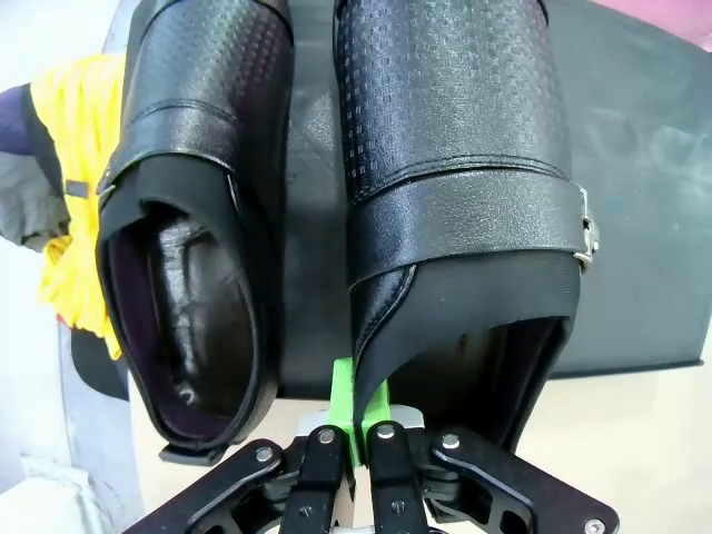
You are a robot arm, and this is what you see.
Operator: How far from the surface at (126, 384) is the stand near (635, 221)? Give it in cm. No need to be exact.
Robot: 90cm
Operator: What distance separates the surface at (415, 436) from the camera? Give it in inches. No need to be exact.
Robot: Around 4in.
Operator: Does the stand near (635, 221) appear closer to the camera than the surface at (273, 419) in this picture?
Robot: Yes.
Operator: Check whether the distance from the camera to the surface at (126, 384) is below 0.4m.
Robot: No.
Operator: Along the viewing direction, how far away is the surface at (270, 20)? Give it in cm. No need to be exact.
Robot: The depth is 16cm.
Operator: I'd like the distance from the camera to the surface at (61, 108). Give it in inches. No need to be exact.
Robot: That's 18in.
